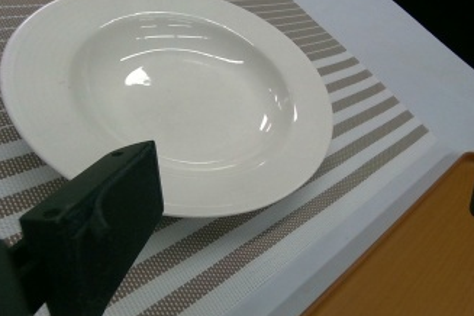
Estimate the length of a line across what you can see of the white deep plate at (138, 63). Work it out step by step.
Real span ≈ 20.2 cm
Opposite edges: (10, 39), (323, 154)
Span in pixels = √((323 - 10)² + (154 - 39)²) = 333 px
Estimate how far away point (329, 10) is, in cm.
44.3
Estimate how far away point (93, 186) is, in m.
0.063
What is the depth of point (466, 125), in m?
0.391
